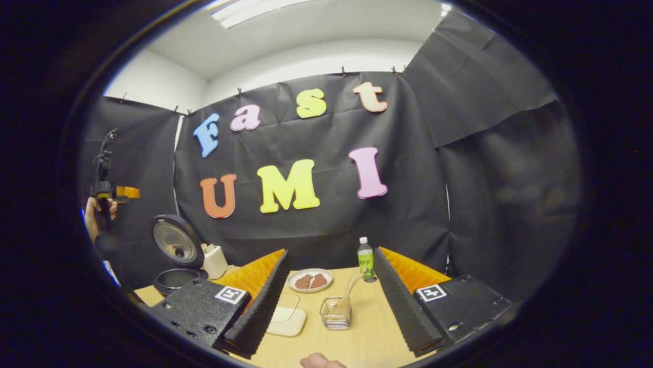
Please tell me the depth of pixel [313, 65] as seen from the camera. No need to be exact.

1.43 m

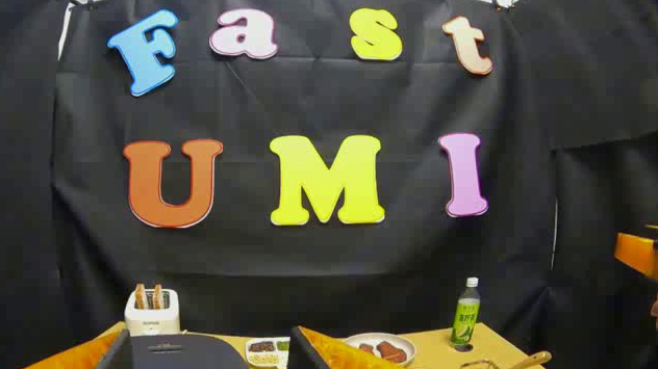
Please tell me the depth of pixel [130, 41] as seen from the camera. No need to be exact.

0.92 m

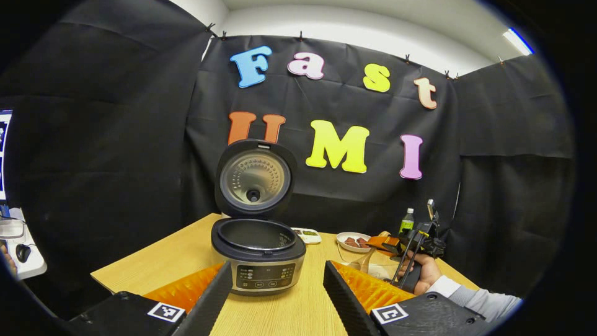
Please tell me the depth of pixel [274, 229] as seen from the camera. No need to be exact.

0.53 m

